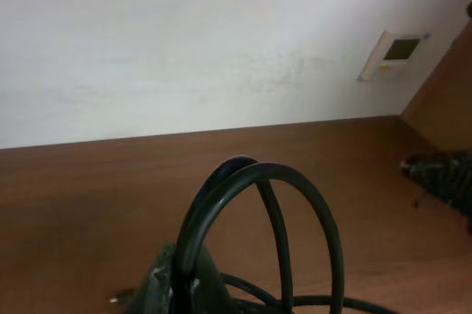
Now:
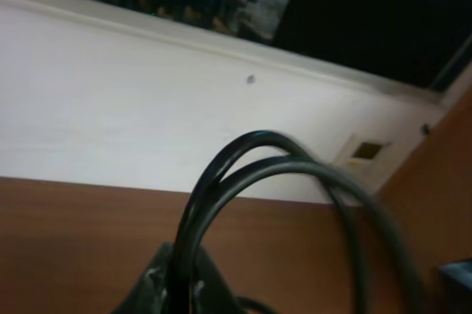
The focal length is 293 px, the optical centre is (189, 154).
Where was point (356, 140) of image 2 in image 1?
[388, 39]
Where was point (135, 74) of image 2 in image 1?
[133, 11]
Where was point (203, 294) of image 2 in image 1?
on the gripper
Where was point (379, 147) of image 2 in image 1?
[416, 42]
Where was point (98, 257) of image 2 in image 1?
[136, 203]
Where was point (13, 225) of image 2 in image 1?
[51, 188]
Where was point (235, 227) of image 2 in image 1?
[266, 155]
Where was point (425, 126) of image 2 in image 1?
[471, 6]
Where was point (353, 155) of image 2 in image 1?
[386, 57]
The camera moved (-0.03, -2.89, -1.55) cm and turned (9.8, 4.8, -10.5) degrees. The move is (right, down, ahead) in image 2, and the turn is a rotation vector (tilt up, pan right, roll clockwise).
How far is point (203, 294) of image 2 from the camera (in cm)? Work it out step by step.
Match in image 1: it moves with the camera, so can't triangulate
Depth by eye ≈ 6.6 cm
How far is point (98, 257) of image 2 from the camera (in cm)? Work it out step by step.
Match in image 1: (136, 203)
Lens distortion: small
With the camera's turn undone = (136, 203) rotated by (-9.8, -4.8, 10.5) degrees = (94, 244)
Parallax in y = 244 - 257 = -13 px
Pixels from centre = 244 - 154 = 90 px
Depth = (focal length · move down - pixels from centre · move ahead) / parallax = (293 · (-2.89) - 90 · (-1.55)) / (-13) = (-846.77 - (-139.5)) / (-13) = -707.27 / (-13) = 54.4 cm
